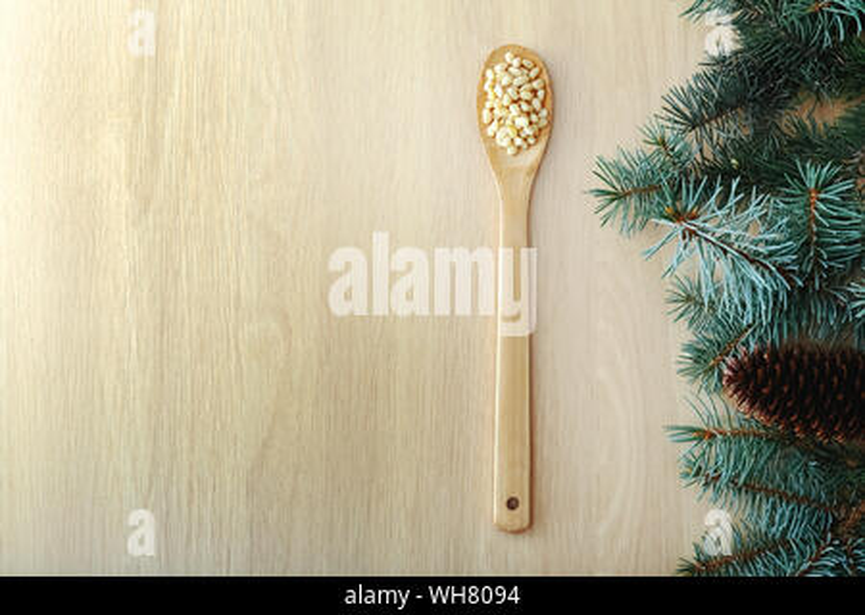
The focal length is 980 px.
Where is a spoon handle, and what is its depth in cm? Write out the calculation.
Pixel: (512, 368)
Edges: (512, 529), (516, 191)
Size in the image = √((516 − 512)² + (529 − 191)²) = 338 px
Real size ≈ 21.0 cm
Distance from the camera = focal length × real size ÷ size in the image = 980 × 21.0 ÷ 338 = 60.9 cm
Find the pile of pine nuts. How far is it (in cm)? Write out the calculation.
Pixel: (516, 104)
Edges: (510, 52), (516, 154)
Size in the image = √((516 − 510)² + (154 − 52)²) = 102 px
Real size ≈ 6.3 cm
Distance from the camera = focal length × real size ÷ size in the image = 980 × 6.3 ÷ 102 = 60.5 cm
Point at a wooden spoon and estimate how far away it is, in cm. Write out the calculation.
Pixel: (512, 344)
Edges: (512, 529), (516, 45)
Size in the image = √((516 − 512)² + (529 − 45)²) = 484 px
Real size ≈ 30.0 cm
Distance from the camera = focal length × real size ÷ size in the image = 980 × 30.0 ÷ 484 = 60.7 cm
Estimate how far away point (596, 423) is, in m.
0.618
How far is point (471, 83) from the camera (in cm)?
61.9
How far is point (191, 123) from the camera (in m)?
0.620
